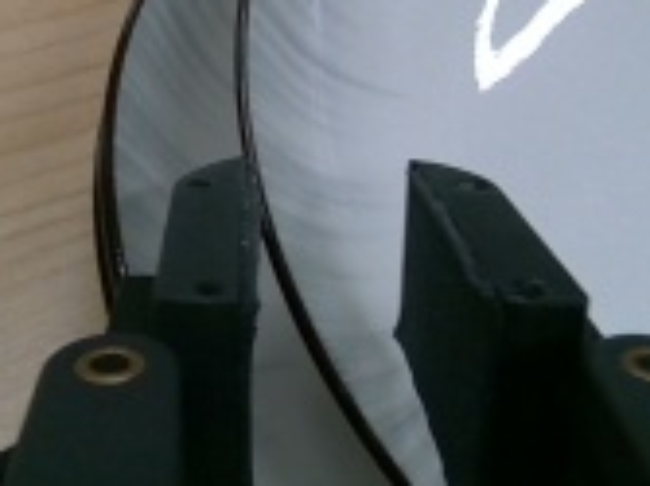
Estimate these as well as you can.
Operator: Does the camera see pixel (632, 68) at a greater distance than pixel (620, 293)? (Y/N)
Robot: Y.
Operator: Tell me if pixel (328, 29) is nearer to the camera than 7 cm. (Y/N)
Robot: N.
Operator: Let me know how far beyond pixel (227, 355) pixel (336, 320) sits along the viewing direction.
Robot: 4.3 cm.
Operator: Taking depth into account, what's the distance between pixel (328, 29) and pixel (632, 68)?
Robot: 6.9 cm.
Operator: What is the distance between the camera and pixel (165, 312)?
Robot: 7.3 cm.
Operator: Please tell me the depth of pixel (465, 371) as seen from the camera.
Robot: 8.1 cm.
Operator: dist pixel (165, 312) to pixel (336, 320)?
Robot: 4.7 cm.
